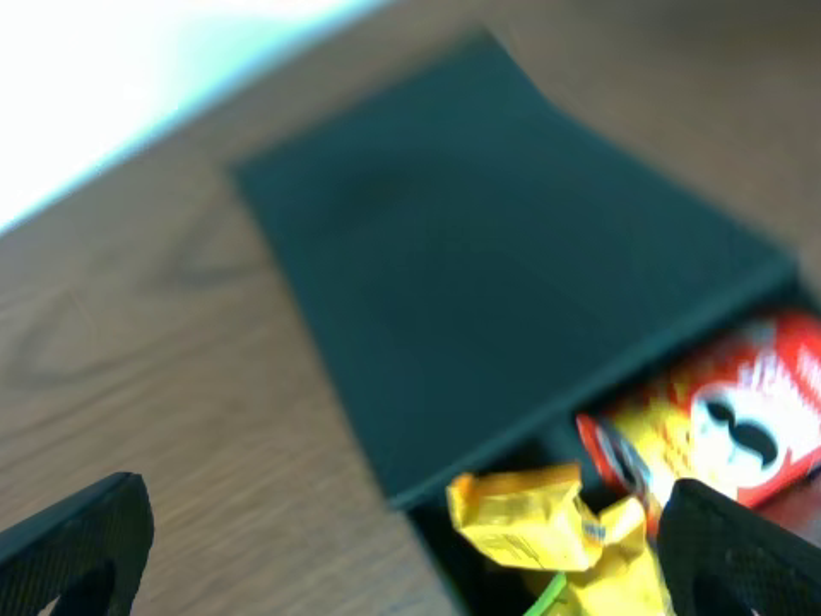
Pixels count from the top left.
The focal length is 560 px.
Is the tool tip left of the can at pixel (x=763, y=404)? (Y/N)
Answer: Y
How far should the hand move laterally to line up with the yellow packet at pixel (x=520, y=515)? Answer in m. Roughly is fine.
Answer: Right by 0.05 m
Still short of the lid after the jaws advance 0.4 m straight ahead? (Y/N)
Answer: N
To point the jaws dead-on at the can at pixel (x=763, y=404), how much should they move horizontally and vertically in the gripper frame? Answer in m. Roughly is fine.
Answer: Right by 0.15 m, down by 0.06 m
